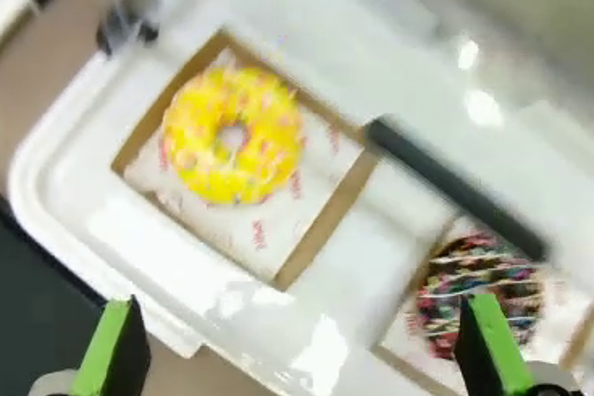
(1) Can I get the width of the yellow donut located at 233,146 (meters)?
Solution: 0.090 m
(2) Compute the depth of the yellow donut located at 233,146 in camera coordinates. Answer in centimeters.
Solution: 39.0 cm
